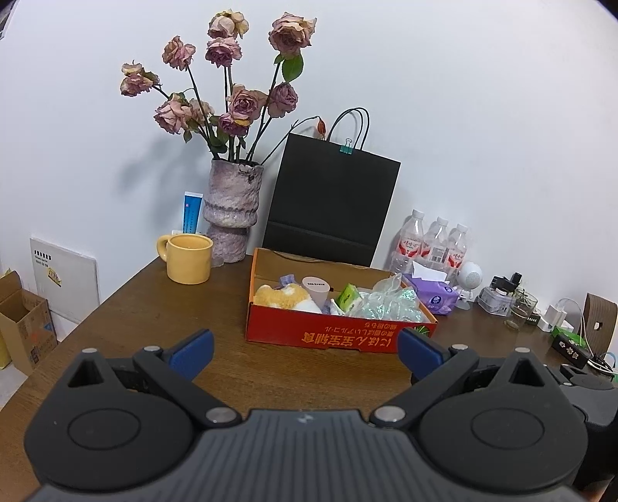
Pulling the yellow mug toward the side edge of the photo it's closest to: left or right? Left
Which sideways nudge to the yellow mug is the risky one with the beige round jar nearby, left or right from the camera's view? Right
